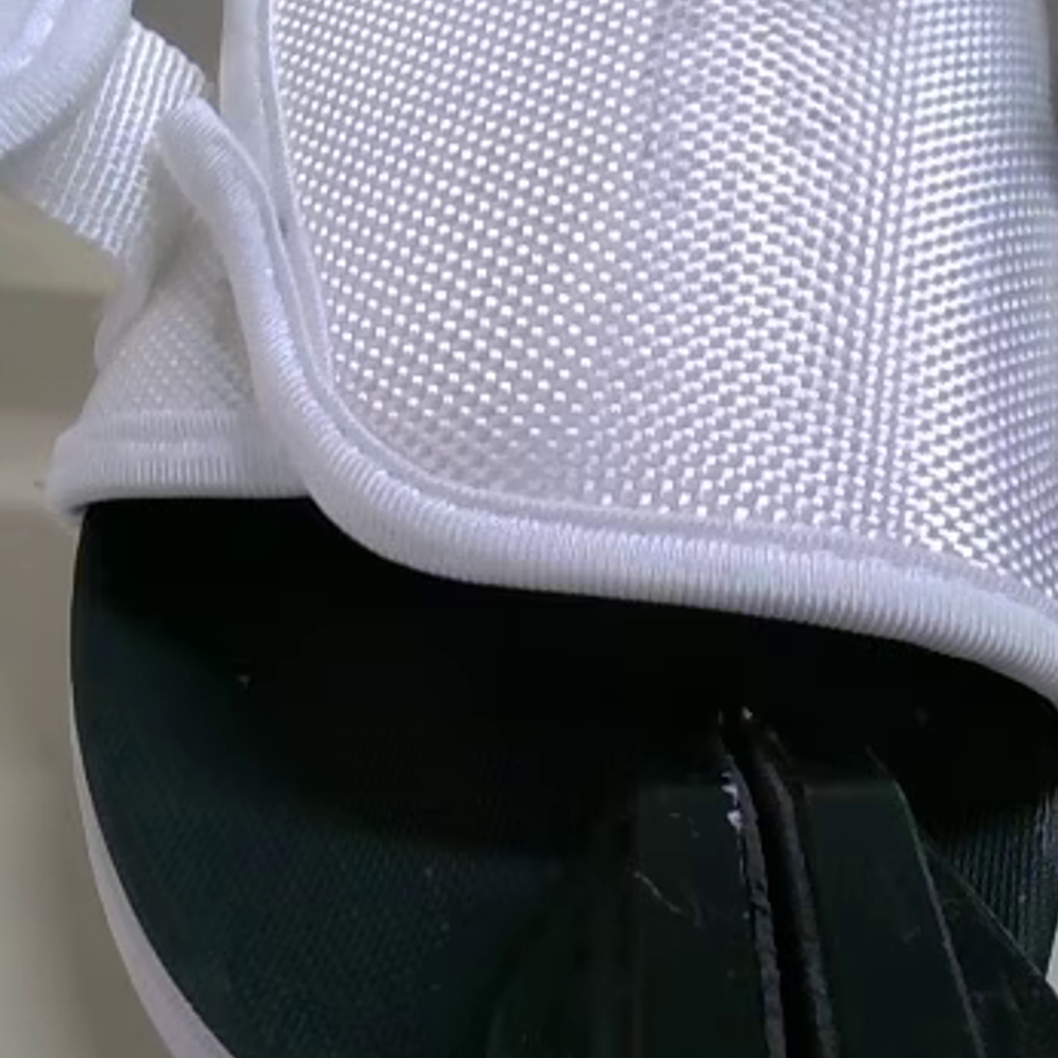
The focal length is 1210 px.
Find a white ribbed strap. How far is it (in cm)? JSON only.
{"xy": [87, 175], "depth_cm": 11.1}
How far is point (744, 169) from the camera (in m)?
0.097
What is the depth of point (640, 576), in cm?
8.1
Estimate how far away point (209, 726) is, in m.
0.104
